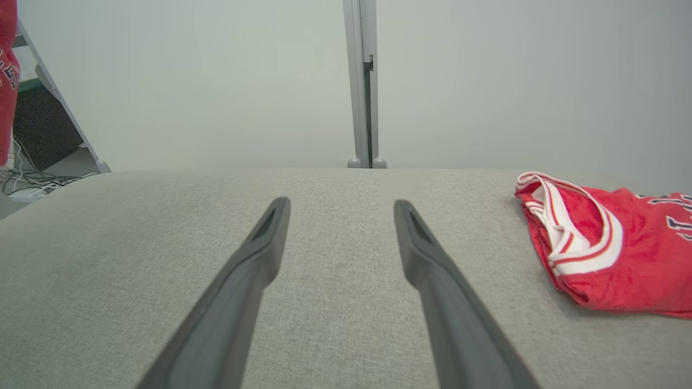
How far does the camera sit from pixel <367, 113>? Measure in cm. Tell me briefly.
68.2 centimeters.
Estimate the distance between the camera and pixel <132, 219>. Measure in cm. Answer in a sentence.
I'd say 36.5 centimeters.
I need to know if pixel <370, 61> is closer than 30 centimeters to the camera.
no
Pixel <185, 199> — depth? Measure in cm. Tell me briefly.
Somewhere near 39.7 centimeters.
